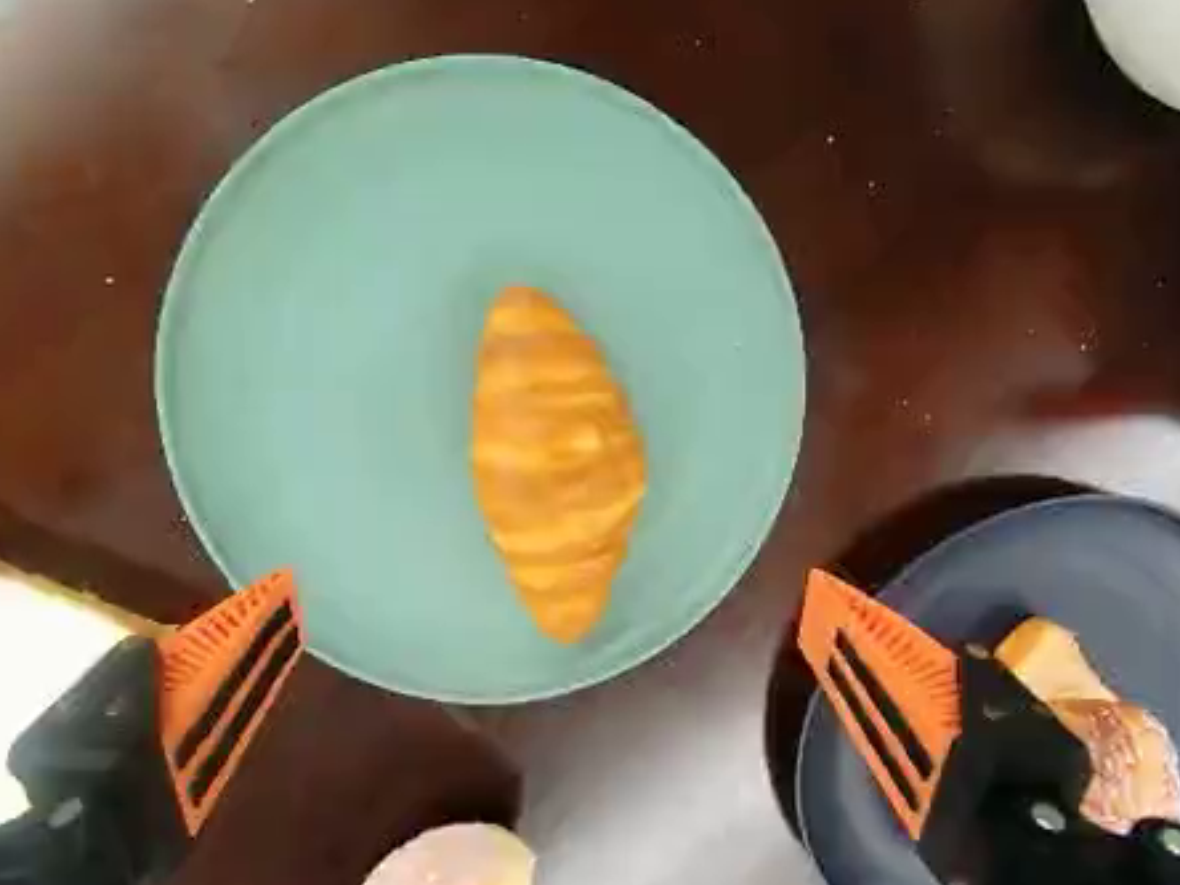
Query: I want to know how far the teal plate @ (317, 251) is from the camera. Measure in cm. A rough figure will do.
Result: That's 24cm.
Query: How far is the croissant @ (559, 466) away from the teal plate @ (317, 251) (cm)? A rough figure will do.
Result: Somewhere around 12cm.
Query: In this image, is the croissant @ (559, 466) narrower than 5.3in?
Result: Yep.
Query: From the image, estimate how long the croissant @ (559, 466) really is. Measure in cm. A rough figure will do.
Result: around 13cm
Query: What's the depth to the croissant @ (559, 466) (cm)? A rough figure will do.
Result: Depth: 23cm.
